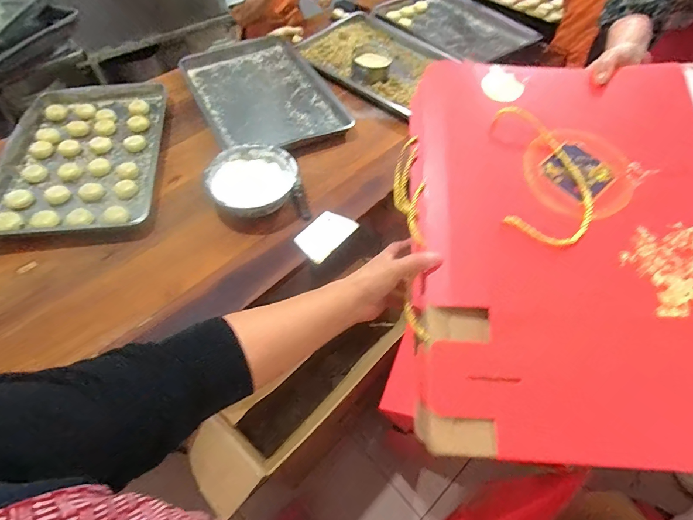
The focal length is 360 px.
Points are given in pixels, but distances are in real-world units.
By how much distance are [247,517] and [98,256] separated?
832 mm

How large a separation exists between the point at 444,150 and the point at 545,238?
0.157 metres

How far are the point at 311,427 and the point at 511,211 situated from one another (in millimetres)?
645

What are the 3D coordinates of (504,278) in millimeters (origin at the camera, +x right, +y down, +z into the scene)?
(172, 21, 392)

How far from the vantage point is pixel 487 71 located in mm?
510

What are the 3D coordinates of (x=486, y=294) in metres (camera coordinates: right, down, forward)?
(0.151, 0.037, 0.388)

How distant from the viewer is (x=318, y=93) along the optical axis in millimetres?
1245

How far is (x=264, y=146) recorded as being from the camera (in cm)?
99.7

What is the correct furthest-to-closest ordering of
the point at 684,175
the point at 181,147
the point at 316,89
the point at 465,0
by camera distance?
the point at 465,0
the point at 316,89
the point at 181,147
the point at 684,175

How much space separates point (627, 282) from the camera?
384 millimetres

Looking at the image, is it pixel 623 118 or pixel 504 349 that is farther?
pixel 623 118

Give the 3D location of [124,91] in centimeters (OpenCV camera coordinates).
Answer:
(-73.8, -56.2, 124.5)

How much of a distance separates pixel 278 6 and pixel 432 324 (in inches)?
64.44

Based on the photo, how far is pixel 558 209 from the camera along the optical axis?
42.0 centimetres

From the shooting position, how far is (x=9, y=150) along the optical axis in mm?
1063

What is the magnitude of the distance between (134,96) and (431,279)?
1306mm

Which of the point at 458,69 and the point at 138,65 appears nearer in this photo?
the point at 458,69

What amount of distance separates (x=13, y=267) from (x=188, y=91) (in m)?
0.752

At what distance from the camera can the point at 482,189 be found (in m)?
0.431

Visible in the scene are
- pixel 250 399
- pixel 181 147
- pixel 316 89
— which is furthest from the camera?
pixel 316 89

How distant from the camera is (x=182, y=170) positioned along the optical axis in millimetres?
1048

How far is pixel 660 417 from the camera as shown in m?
0.337

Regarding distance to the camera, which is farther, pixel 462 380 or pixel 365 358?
pixel 365 358
